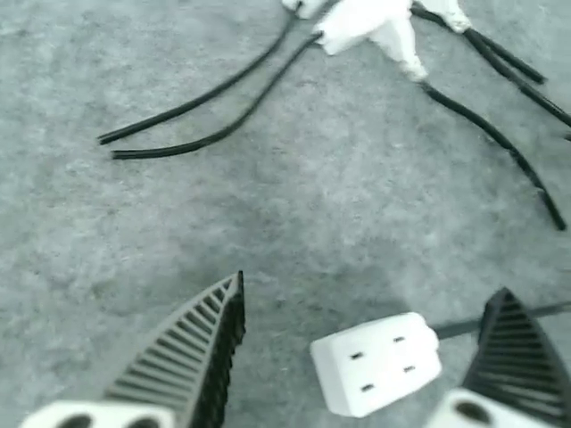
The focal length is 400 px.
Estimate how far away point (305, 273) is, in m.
0.186
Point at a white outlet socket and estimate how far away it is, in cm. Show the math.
Location: (376, 360)
Edges: (320, 385), (438, 344)
Span in pixels = sqrt((438 - 320)**2 + (385 - 344)**2) = 125 px
True span ~ 5.3 cm
Depth = focal length * true span / span in pixels = 400 * 5.3 / 125 = 17.0 cm
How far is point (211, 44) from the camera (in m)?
0.213
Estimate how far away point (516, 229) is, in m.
0.231
